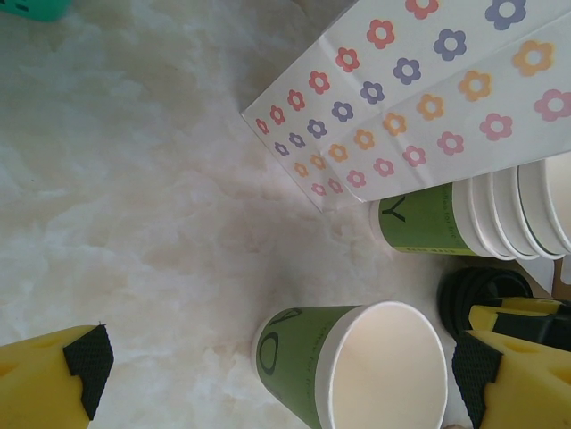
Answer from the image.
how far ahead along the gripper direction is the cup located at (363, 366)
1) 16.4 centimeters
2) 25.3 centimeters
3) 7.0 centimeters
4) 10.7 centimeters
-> 4
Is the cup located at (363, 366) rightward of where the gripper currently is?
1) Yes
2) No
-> 1
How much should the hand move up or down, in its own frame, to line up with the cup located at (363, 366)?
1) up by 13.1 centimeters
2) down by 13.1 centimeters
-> 2
